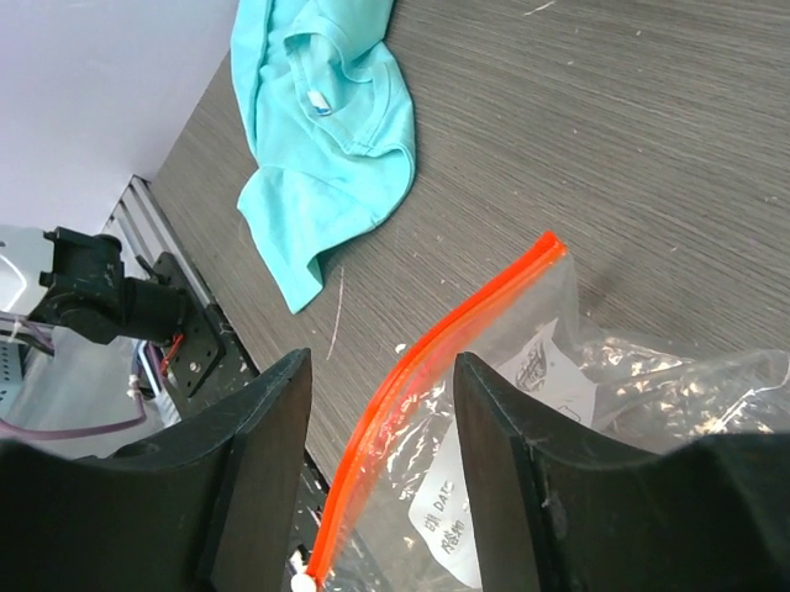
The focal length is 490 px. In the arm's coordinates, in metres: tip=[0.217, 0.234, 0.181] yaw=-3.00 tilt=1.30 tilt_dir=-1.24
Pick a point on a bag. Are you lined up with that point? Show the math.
Bag: at (643, 391)
Where the gripper would land if lowered straight down: (555, 418)
Offset right in the picture ~ 0.048 m
Offset up in the picture ~ 0.010 m
Picture right, in the arm's axes = (cos(yaw), sin(yaw)) = (cos(-3.00), sin(-3.00)) = (-0.990, -0.141)
Picture up, in the arm's axes = (-sin(yaw), cos(yaw)) = (0.141, -0.990)
Move = offset right * picture right + offset up * picture up = 0.048 * (-0.990, -0.141) + 0.010 * (0.141, -0.990) = (-0.046, -0.017) m
New position = tip + move = (0.217, 0.234) + (-0.046, -0.017) = (0.171, 0.217) m
Distance to move = sqrt((-0.046)**2 + (-0.017)**2) = 0.049 m
Lined up (within 0.02 m)? 0.049 >= 0.02, so no
